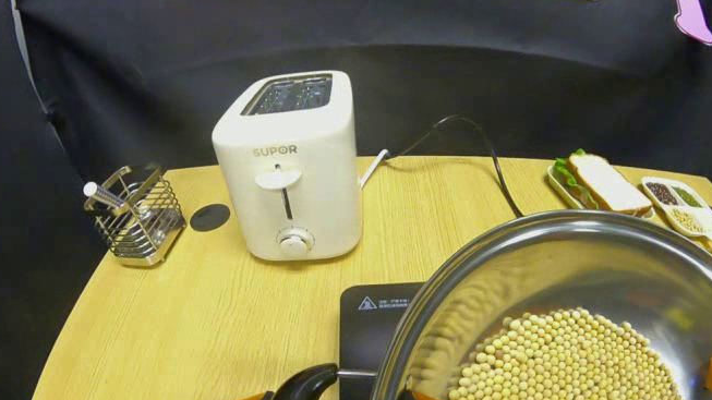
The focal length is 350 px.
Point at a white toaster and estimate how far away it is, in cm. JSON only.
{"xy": [286, 131], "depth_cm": 23.9}
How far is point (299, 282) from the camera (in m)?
0.321
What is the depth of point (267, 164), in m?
0.251
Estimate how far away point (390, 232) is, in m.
0.370
